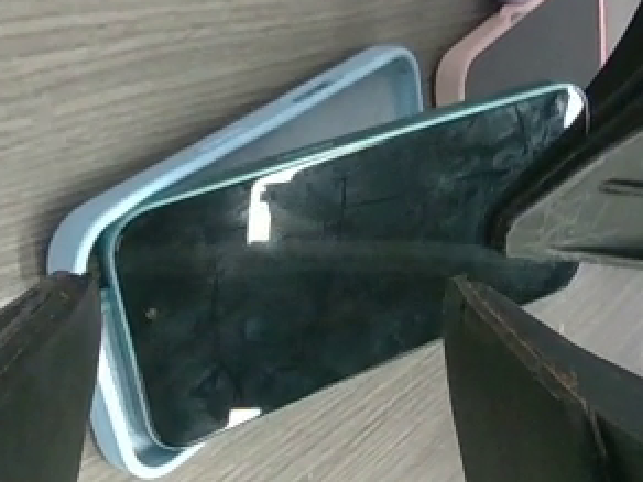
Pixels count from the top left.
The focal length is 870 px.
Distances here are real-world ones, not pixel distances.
Prompt: Straight-line distance, the spot at [78, 18] to the spot at [267, 293]?
Response: Best guess: 82 mm.

Prompt: How far is the spot at [401, 192] to the spot at [89, 122]?
Response: Roughly 85 mm in a straight line.

Prompt: Determine whether the spot at [296, 267] is located at a distance greater than 90 mm from the camera. Answer yes or no.
Response: Yes.

Prompt: please estimate depth for the spot at [197, 307]
Response: It's 212 mm away.

Prompt: How far off is the spot at [401, 192] from whoever took this picture?
Response: Maybe 235 mm.

